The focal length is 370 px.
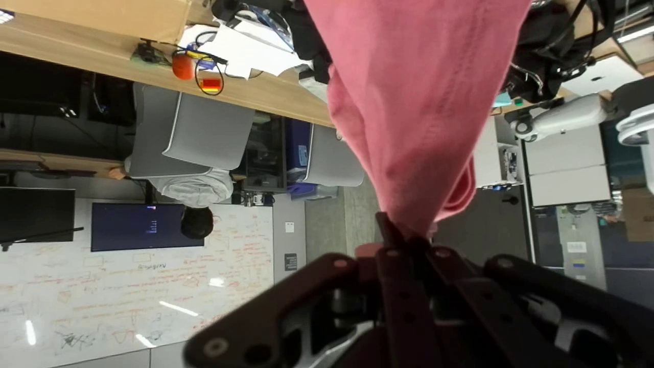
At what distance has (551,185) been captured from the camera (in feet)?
11.36

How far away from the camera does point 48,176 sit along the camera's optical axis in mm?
2734

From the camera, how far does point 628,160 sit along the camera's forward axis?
3.08 meters

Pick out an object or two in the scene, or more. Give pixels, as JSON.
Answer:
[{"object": "pink cloth", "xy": [419, 92]}]

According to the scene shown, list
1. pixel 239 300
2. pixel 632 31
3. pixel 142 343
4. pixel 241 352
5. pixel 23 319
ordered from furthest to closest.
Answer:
pixel 239 300 → pixel 142 343 → pixel 23 319 → pixel 632 31 → pixel 241 352

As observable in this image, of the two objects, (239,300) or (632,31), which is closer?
(632,31)

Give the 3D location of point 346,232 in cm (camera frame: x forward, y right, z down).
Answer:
(374.4, 18.3, 46.2)

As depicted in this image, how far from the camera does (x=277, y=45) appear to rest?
107.6 centimetres

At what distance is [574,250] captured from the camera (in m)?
3.47

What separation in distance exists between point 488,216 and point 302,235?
198.5 centimetres

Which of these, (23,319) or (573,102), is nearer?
(573,102)

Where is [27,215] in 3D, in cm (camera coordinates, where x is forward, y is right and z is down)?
(255.9, -205.4, 20.0)

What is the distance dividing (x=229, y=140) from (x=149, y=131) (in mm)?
343

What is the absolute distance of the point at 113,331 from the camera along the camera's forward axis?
9.790 ft

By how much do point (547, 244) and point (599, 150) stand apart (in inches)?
39.05

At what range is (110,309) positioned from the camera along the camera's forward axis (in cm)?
298.7

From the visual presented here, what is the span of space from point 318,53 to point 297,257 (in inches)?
132.87

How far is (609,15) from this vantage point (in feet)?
3.60
